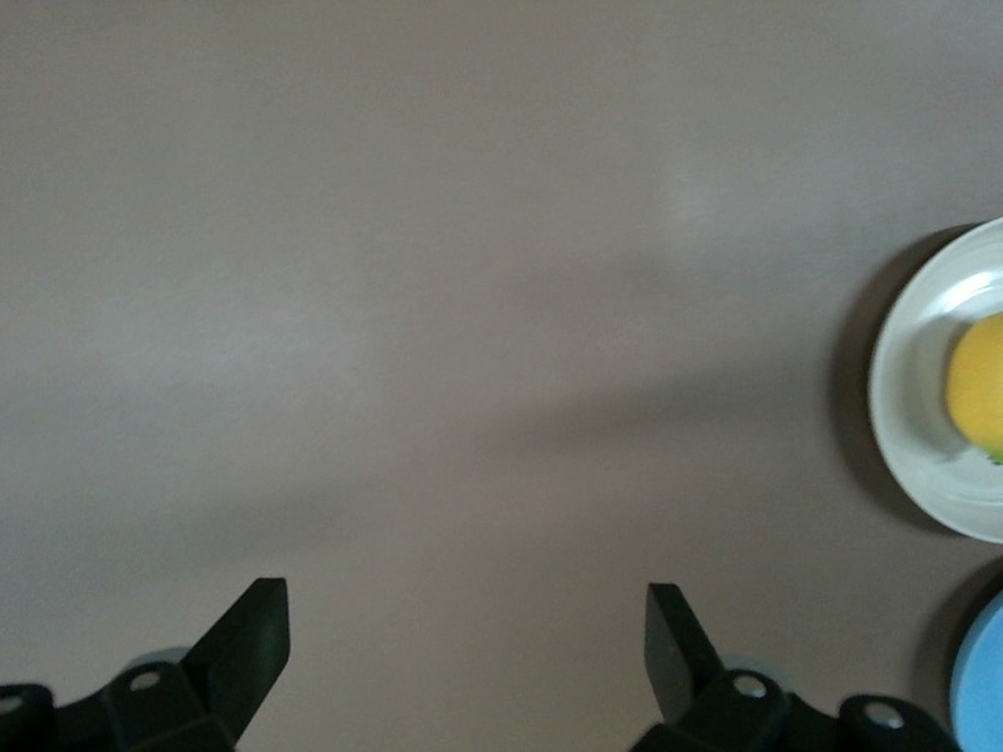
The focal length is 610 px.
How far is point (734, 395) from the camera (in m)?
0.371
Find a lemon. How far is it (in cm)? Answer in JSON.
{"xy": [974, 395], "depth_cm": 33.3}
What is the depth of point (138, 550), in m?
0.372
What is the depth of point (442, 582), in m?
0.380
